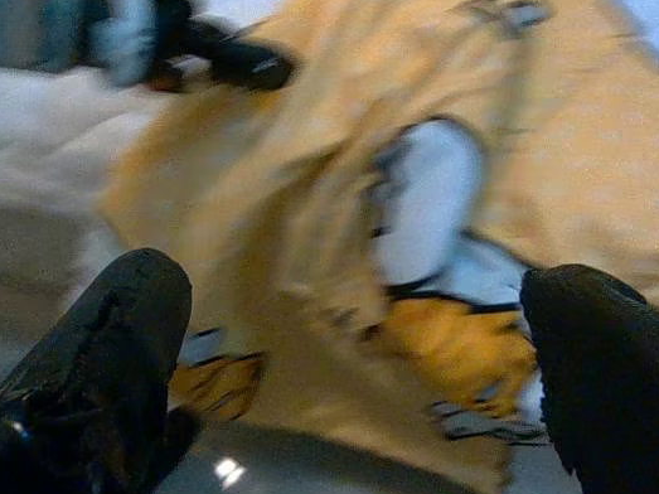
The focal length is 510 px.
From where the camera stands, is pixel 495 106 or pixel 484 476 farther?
pixel 484 476

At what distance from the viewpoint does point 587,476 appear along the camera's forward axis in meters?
0.083

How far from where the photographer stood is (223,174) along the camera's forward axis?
13.83 inches

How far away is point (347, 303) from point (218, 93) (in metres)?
0.178

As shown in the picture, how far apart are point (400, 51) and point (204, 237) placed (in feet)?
0.603

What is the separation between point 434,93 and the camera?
0.312m

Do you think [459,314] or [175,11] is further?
[459,314]

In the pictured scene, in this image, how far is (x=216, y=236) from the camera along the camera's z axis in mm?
365

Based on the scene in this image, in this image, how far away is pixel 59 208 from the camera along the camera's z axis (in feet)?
1.420

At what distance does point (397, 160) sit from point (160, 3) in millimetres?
162

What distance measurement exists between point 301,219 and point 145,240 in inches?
4.91

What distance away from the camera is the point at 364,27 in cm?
31.9

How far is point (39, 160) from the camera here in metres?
0.417

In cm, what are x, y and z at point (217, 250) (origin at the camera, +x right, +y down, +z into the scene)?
(-8.1, 0.2, 36.8)

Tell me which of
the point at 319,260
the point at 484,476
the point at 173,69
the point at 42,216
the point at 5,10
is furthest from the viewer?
the point at 484,476

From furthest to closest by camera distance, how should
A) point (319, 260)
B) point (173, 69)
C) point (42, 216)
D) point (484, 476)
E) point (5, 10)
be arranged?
point (484, 476) > point (42, 216) > point (319, 260) > point (173, 69) > point (5, 10)

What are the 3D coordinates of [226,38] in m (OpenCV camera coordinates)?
(-0.065, -0.130, 0.313)

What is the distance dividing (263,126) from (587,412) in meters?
0.290

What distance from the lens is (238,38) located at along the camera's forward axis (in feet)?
1.053

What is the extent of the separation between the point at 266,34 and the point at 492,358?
0.264 meters

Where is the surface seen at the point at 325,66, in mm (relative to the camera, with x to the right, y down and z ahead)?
(-3, -115, 321)

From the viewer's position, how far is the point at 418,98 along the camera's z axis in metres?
0.311
